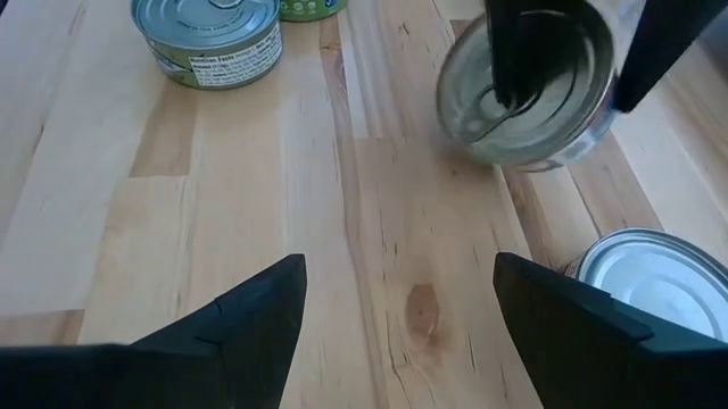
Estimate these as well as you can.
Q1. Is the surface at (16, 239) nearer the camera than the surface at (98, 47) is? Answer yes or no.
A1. yes

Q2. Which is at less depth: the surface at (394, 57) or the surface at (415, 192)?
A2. the surface at (415, 192)

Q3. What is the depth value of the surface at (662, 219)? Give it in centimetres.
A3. 21.8 centimeters

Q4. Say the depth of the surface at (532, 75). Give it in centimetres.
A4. 17.6 centimeters

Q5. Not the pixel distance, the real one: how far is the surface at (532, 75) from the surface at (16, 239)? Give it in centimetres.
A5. 26.2 centimeters

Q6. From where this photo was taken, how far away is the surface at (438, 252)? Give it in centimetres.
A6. 19.5 centimeters

